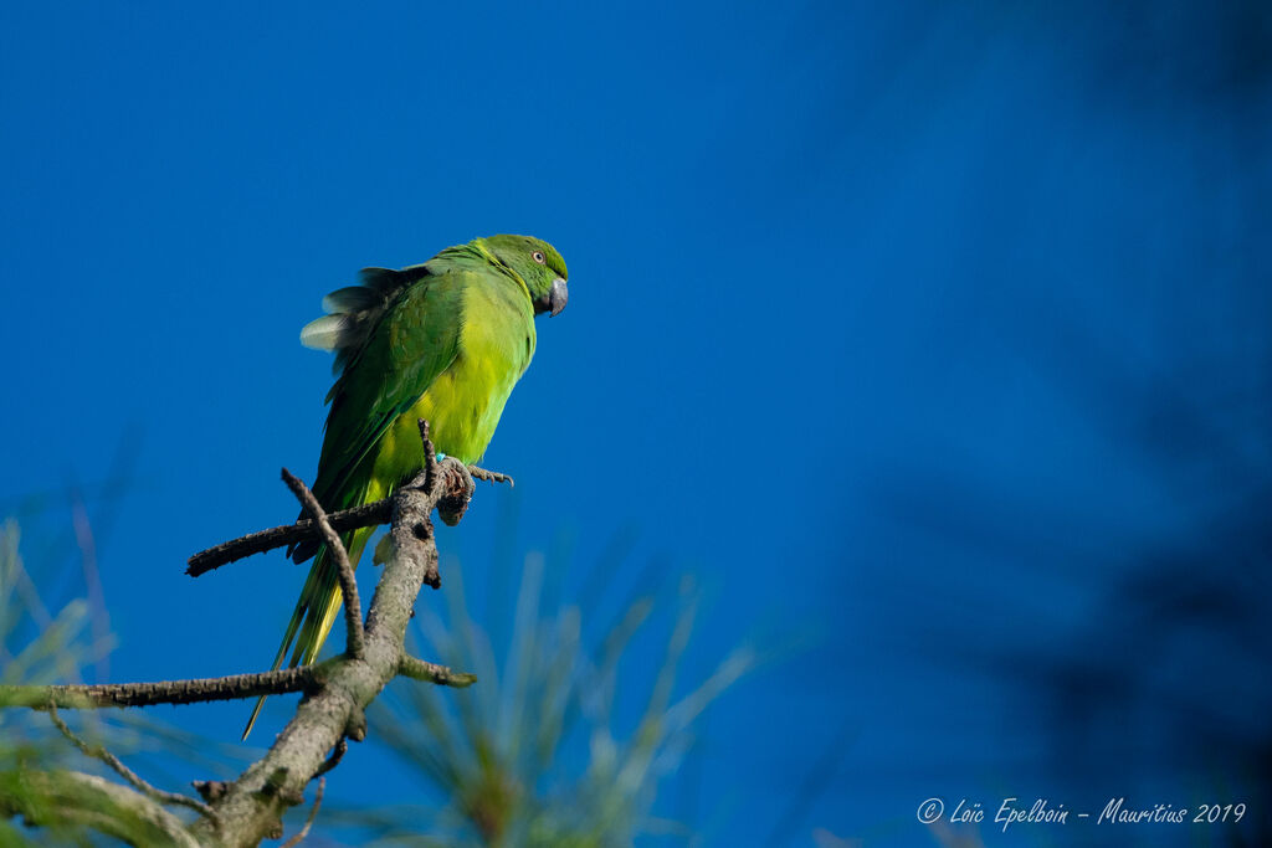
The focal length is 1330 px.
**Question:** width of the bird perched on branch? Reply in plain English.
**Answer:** 13.1 cm, roughly.

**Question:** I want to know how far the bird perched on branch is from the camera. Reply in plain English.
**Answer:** It's roughly 81.5 cm from the lens.

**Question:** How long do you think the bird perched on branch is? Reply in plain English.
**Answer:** Probably 35.0 cm.

